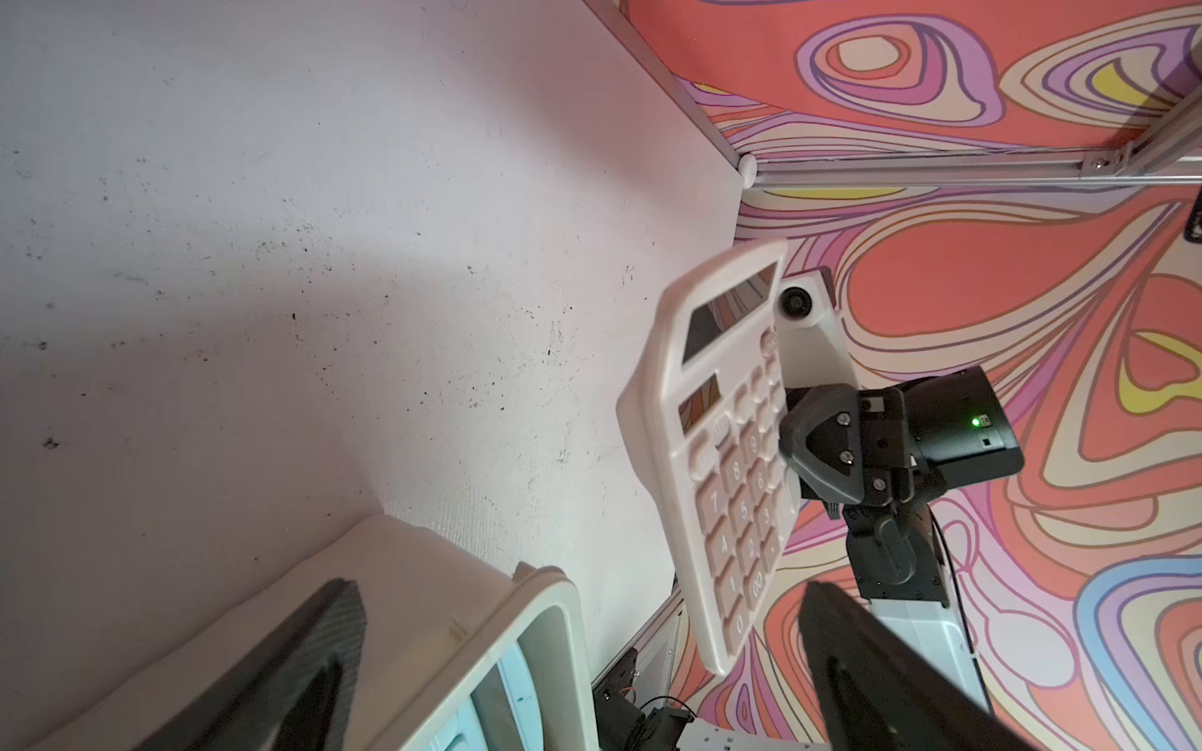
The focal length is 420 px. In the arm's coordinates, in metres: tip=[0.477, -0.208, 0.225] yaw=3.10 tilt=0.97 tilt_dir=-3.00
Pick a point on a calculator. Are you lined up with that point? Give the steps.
Calculator: at (715, 455)
Going straight down, the gripper lands at: (261, 401)
Offset right in the image ≈ 0.084 m
Offset up in the image ≈ -0.004 m
Image right, in the arm's axes = (cos(yaw), sin(yaw)) = (cos(3.10), sin(3.10)) = (-0.999, 0.042)
Image up, in the arm's axes = (-sin(yaw), cos(yaw)) = (-0.042, -0.999)
Move = offset right × image right + offset up × image up = 0.084 × (-0.999, 0.042) + (-0.004) × (-0.042, -0.999) = (-0.084, 0.008) m
Goal = tip + move = (0.477, -0.208) + (-0.084, 0.008) = (0.393, -0.200) m
Distance to move = √((-0.084)² + 0.008²) = 0.084 m
Lined up (within 0.02 m)? 0.084 ≥ 0.02, so no
